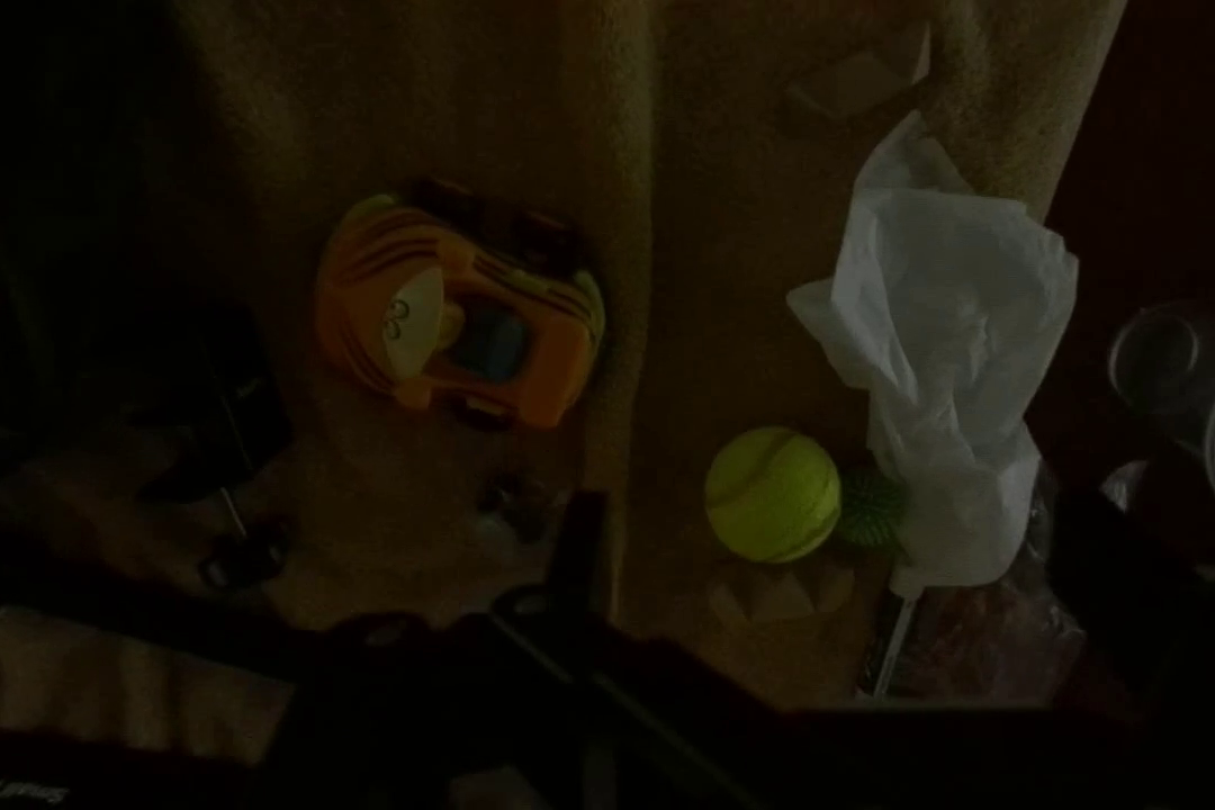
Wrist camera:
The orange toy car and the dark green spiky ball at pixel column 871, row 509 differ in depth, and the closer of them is the orange toy car.
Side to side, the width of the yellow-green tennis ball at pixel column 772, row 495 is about 6.1 centimetres.
